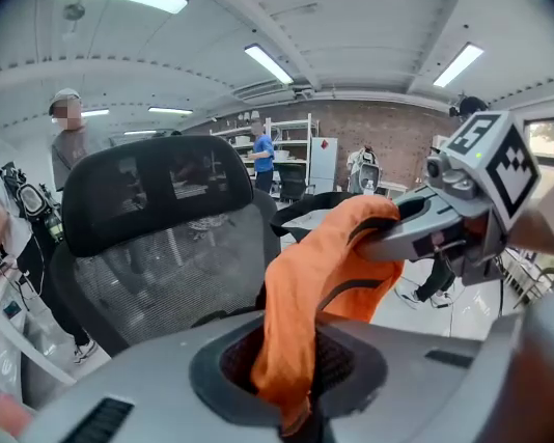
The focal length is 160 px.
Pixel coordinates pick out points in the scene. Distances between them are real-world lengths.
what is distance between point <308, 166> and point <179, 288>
about 344.0 cm
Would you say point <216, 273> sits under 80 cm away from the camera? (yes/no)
yes
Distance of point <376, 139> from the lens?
about 292.7 cm
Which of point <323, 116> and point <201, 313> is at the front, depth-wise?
point <201, 313>
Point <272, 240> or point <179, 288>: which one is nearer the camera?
point <179, 288>
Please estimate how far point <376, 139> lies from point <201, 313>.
about 407.5 cm
